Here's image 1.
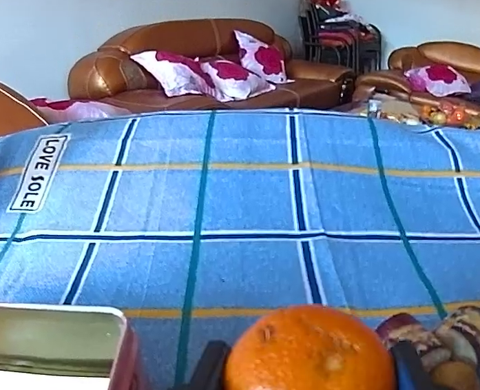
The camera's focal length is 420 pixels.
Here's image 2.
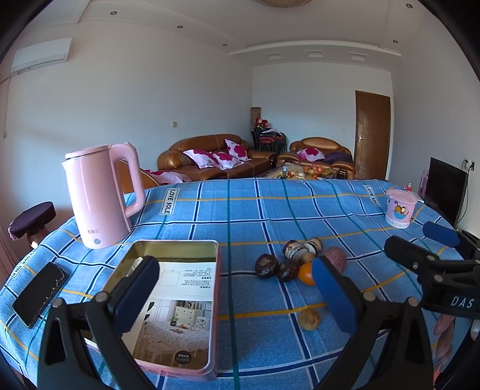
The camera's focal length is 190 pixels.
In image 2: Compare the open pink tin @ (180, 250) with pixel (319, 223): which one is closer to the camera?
The open pink tin @ (180, 250), by the look of it.
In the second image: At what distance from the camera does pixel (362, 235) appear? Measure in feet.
1.1 feet.
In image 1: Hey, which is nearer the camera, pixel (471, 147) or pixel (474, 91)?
Should be pixel (471, 147).
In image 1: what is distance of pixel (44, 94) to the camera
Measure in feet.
The camera is 7.5 feet from pixel (44, 94).
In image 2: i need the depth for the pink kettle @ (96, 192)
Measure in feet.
About 1.0 feet from the camera.
